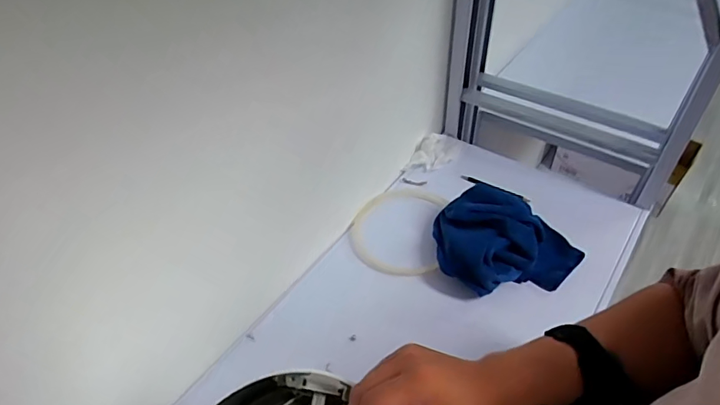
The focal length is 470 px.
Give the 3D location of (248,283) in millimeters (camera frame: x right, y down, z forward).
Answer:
(-289, 211, 1215)

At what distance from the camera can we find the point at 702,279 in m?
0.414

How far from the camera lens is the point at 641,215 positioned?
0.847 m

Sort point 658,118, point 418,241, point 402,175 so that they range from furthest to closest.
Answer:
1. point 658,118
2. point 402,175
3. point 418,241

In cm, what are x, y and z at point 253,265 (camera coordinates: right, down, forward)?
(-27.5, 16.4, 120.6)

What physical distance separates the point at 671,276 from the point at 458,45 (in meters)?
0.617

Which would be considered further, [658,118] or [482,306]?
[658,118]

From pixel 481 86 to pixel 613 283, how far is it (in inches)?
18.17

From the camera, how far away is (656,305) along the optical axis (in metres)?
0.429

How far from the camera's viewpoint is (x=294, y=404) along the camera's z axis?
1.436 feet

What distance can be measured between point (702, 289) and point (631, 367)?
9.5 cm

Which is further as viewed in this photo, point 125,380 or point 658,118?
point 658,118

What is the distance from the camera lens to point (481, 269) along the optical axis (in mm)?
686

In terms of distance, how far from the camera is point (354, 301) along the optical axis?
0.738 m

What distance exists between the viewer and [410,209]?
85.7cm

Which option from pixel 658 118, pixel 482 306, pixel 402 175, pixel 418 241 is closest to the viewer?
pixel 482 306

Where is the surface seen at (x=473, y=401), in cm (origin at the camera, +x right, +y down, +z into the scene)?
(8.6, 15.2, 35.6)

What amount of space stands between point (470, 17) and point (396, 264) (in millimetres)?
494

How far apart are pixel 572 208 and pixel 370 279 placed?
41.7 centimetres

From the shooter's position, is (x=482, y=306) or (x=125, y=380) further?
(x=125, y=380)

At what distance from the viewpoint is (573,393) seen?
0.403 metres

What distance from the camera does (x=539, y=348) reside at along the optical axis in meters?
0.411

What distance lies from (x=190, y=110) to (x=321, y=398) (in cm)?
74.1
